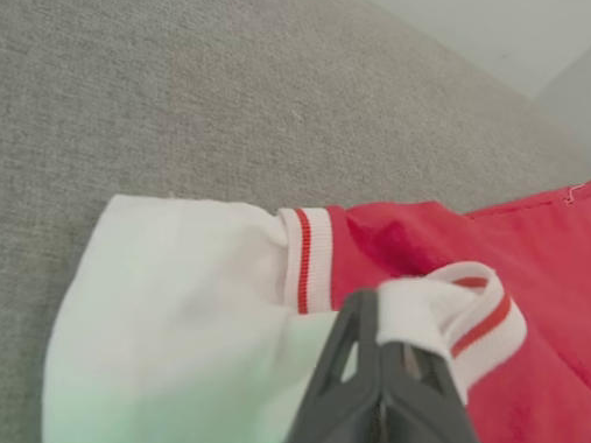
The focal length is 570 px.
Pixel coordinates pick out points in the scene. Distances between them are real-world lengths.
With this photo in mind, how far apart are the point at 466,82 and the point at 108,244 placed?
29.3cm

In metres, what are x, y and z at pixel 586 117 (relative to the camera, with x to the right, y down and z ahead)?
(0.465, -0.170, 0.866)

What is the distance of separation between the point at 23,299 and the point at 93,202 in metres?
0.03

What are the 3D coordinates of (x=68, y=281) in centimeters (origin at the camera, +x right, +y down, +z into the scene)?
(-5.3, 1.4, 14.5)

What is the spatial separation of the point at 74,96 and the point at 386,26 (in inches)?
8.96

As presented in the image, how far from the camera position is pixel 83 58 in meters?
0.19

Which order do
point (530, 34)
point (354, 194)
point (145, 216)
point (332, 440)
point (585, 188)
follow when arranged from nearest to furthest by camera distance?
1. point (332, 440)
2. point (145, 216)
3. point (354, 194)
4. point (585, 188)
5. point (530, 34)

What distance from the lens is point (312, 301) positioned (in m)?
0.17

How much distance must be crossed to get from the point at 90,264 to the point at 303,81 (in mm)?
138

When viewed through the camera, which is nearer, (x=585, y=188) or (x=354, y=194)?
(x=354, y=194)

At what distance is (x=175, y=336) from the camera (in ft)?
0.46

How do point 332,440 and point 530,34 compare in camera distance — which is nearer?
point 332,440

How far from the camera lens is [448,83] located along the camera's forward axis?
34.9cm

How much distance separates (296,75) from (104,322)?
149 mm

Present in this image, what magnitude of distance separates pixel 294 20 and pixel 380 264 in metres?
0.14

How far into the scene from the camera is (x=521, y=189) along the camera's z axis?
31.6 cm

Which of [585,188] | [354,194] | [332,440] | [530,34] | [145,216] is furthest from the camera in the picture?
[530,34]

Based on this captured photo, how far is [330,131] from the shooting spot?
0.24 meters

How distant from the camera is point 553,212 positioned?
0.990 ft

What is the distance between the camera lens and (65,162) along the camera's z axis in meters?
0.16

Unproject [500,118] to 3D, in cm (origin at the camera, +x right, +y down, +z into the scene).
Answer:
(13.5, -6.9, 36.7)

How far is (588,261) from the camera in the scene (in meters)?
0.30

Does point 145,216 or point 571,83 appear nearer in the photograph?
point 145,216
